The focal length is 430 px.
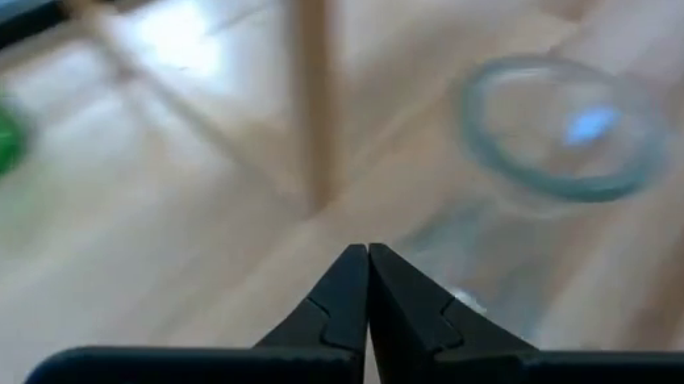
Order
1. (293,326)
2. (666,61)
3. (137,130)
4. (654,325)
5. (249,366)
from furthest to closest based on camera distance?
(666,61) > (137,130) > (654,325) > (293,326) > (249,366)

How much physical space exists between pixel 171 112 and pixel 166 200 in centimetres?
6.4

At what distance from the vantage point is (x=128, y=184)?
224 millimetres

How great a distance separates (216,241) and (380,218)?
8.2 cm

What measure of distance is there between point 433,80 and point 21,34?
286mm

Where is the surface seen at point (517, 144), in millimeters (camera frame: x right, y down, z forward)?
(99, -27, 243)

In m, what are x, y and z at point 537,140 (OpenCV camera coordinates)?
(0.111, -0.030, 0.245)

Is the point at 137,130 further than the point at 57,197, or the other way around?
the point at 137,130

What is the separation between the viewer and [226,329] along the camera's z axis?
18.2 centimetres

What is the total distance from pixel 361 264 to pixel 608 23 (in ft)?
1.053

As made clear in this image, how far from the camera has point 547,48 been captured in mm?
293

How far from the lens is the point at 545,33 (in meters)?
0.302

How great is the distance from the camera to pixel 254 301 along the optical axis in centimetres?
18.9

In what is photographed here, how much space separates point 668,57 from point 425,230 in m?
0.223

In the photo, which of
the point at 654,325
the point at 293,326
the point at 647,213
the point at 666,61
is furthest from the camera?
the point at 666,61

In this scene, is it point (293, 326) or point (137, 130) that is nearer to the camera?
point (293, 326)

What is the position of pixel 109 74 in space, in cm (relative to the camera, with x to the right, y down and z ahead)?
(-15.3, -7.7, 27.4)

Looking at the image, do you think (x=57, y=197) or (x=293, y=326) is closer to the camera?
(x=293, y=326)

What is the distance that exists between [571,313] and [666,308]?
43mm

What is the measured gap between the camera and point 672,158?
0.238m

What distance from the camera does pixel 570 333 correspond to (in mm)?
182

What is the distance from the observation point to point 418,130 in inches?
9.79

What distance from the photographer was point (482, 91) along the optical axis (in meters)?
0.268
